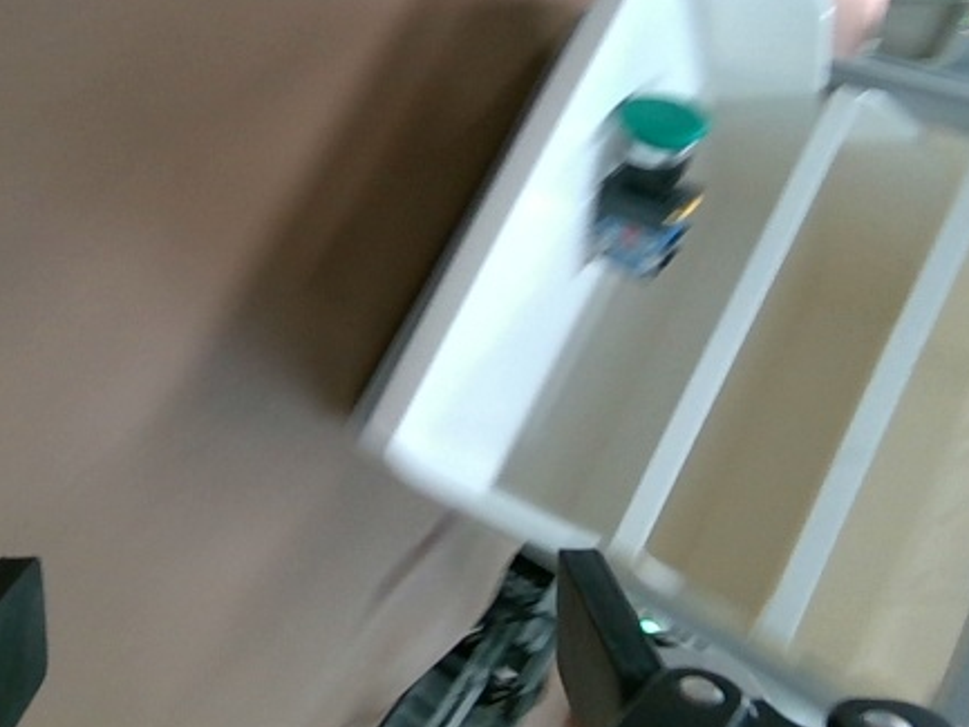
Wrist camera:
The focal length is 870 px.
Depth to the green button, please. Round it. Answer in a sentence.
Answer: The camera depth at the green button is 42cm.
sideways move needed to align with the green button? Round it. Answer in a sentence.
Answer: To line the gripper up with the green button, it needs to move 16cm right.
